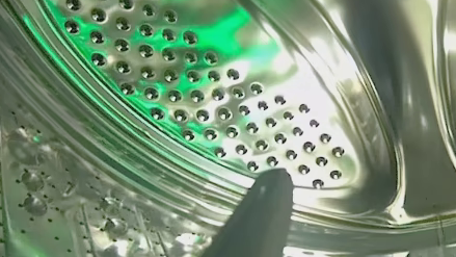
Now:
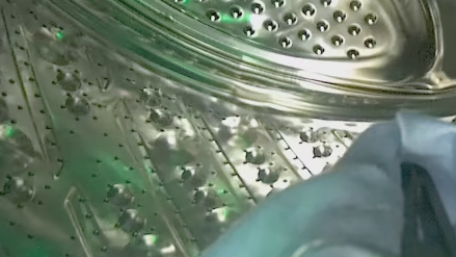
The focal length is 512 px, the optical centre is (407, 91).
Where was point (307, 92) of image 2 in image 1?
hidden
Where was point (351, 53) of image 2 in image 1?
[316, 183]
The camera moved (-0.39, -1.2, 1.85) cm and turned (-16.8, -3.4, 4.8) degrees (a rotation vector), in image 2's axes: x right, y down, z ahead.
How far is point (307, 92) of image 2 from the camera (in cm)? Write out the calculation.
In image 1: hidden, so can't triangulate
Depth ≈ 36.3 cm
